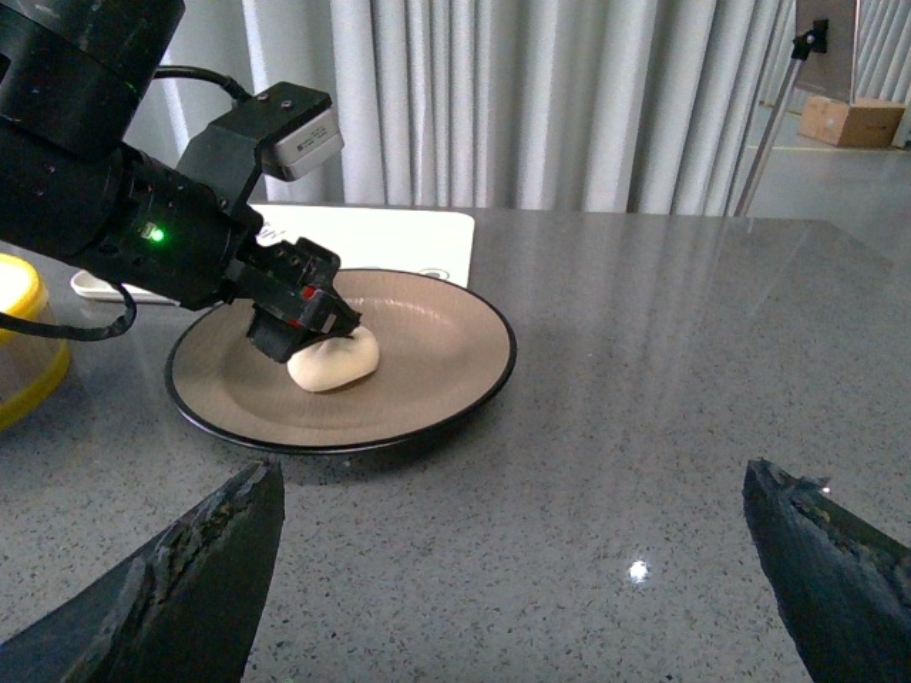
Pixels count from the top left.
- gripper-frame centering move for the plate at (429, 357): Left by 1.1 in, down by 5.2 in
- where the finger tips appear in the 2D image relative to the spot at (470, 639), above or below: Above
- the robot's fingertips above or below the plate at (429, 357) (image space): Below
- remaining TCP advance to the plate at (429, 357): 10.3 in
